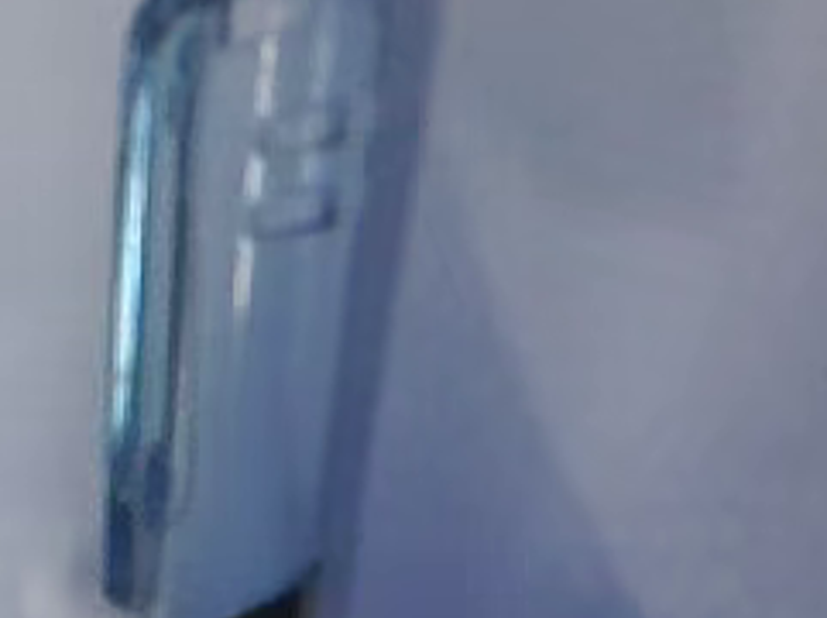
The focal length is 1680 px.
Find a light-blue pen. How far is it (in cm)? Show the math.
Position in the image: (252, 49)
Edges: (112, 381), (334, 405)
Apparent size = sqrt((334 - 112)**2 + (405 - 381)**2) = 223 px
True size ~ 1.4 cm
Distance = focal length * true size / apparent size = 1680 * 1.4 / 223 = 10.5 cm
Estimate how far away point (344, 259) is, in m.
0.106
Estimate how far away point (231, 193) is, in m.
0.104
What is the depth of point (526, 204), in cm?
10.9
